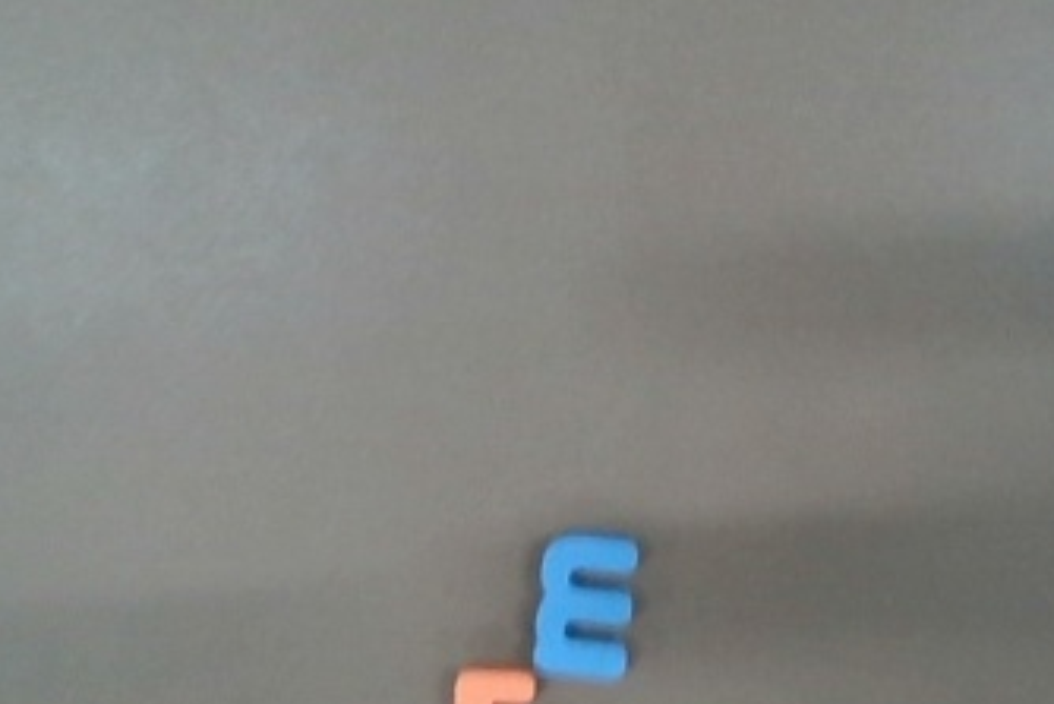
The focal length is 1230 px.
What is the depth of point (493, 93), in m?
0.309
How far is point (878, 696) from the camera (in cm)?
32.8
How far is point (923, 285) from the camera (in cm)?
31.6
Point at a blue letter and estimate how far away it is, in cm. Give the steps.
Pixel: (569, 601)
Endpoints: (580, 680), (591, 535)
Span in the image = sqrt((591 - 580)^2 + (680 - 535)^2) = 145 px
Actual span: about 3.8 cm
Distance = focal length * actual span / span in the image = 1230 * 3.8 / 145 = 32.2 cm
